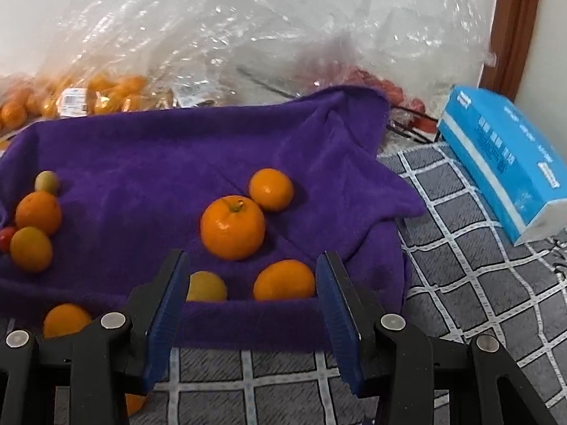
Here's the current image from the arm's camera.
Input: Sweeping the blue tissue pack farther from the orange at x=233, y=221: fingers go on which side of the blue tissue pack, right or left, in the camera view?
Output: left
Input: Claim one: the blue tissue pack sits left of the orange at x=233, y=221. Claim two: the blue tissue pack sits right of the orange at x=233, y=221. Which claim is false, the first claim or the second claim?
Output: the first claim
Input: Suppose a sheet of paper hides the photo's left half. Would most of the purple towel at x=140, y=178 be hidden?
Output: yes
